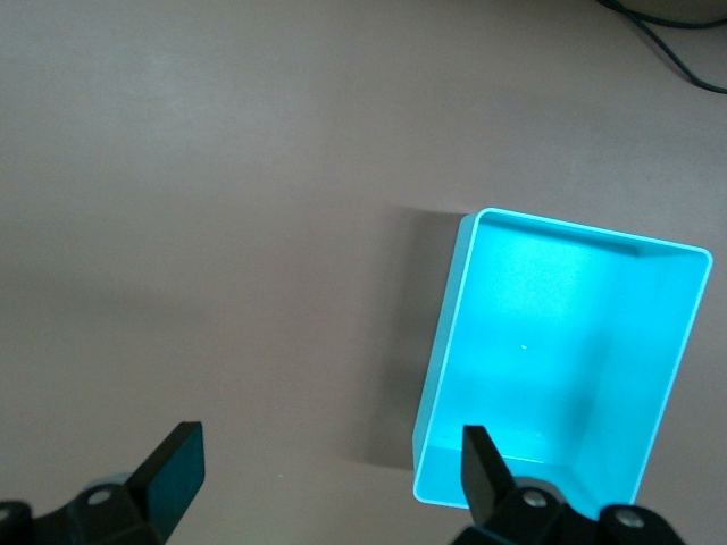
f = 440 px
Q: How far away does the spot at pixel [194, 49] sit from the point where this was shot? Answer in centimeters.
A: Its depth is about 48.3 centimeters.
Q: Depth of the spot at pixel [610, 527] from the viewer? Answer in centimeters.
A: It's roughly 9.4 centimeters from the lens.
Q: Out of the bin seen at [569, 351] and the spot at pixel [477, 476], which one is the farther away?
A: The bin seen at [569, 351] is the more distant one.
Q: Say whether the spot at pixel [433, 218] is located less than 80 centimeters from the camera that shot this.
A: Yes.
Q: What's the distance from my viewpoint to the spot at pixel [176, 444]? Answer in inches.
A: Maybe 5.1 inches.
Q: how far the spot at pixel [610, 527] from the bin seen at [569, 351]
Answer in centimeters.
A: Close to 50.1 centimeters.
